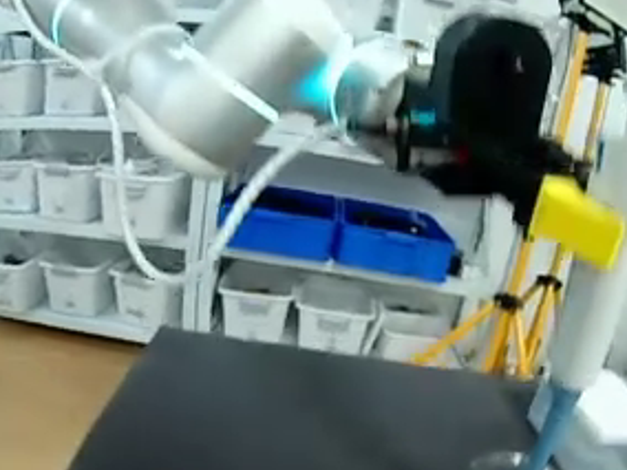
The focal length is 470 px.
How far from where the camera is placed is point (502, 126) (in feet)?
0.796

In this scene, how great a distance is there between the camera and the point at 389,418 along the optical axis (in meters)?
0.422

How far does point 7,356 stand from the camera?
1.638 metres

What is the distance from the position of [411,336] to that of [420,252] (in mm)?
517

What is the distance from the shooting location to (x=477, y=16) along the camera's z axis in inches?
9.06

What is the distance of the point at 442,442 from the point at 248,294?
1460mm

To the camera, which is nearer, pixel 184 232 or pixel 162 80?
pixel 162 80

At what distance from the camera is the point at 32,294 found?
70.87 inches

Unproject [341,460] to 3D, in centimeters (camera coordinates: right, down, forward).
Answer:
(2.1, 18.5, 35.3)

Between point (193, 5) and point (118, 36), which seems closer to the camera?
point (118, 36)

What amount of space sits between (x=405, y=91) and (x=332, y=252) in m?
1.397

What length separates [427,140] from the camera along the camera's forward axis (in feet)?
0.858

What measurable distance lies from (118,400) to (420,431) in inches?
11.36

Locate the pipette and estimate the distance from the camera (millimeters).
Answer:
(594,292), 181 millimeters

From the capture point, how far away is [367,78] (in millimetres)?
339

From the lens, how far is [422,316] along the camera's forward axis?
1.979 meters

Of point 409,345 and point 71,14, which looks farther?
point 409,345

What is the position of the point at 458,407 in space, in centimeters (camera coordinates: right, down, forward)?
(15.4, 18.0, 45.5)
